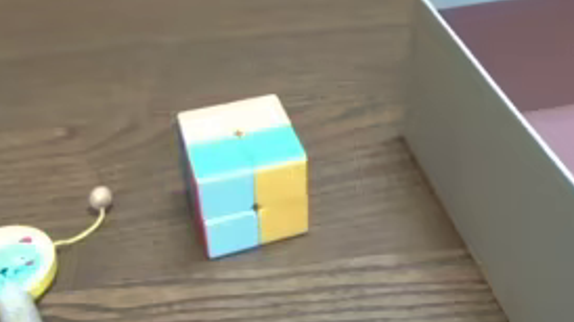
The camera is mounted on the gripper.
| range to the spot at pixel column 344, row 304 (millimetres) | 296 |
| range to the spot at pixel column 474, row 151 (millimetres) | 289 |
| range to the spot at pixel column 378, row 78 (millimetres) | 424 |
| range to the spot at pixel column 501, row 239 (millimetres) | 279 |
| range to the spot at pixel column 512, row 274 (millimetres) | 276 |
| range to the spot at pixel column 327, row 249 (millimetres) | 319 |
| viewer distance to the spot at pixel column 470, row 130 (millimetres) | 287 |
